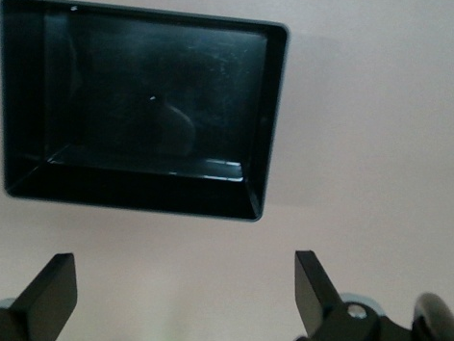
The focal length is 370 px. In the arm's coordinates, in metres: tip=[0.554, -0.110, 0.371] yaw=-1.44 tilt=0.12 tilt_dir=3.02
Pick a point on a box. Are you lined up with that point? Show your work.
Box: at (136, 108)
Spot straight below the gripper: (207, 103)
Gap right in the picture: about -0.101 m
Gap up in the picture: about -0.006 m
Picture right, in the arm's axes = (cos(yaw), sin(yaw)) = (cos(-1.44), sin(-1.44)) = (0.130, -0.991)
Picture up, in the arm's axes = (-sin(yaw), cos(yaw)) = (0.991, 0.130)
Move = gap right * picture right + gap up * picture up = -0.101 * (0.130, -0.991) + (-0.006) * (0.991, 0.130) = (-0.019, 0.099) m
Target = tip + move = (0.554, -0.110) + (-0.019, 0.099) = (0.535, -0.011) m
Distance to move = sqrt((-0.019)^2 + 0.099^2) = 0.101 m
Lined up (within 0.02 m)? 0.101 >= 0.02, so no
